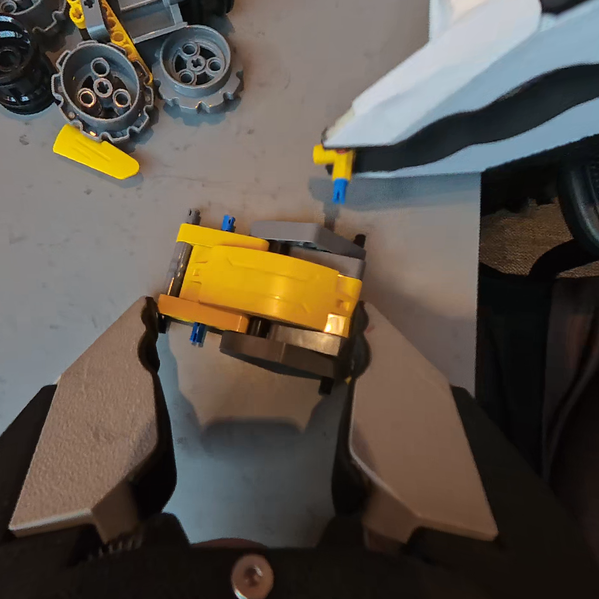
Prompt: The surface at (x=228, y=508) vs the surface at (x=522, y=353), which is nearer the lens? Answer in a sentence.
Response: The closer one is the surface at (x=228, y=508).

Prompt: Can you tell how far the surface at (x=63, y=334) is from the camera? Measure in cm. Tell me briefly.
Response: Around 13.7 cm.

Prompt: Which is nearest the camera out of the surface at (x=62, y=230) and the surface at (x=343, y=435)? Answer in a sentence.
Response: The surface at (x=343, y=435) is closer.

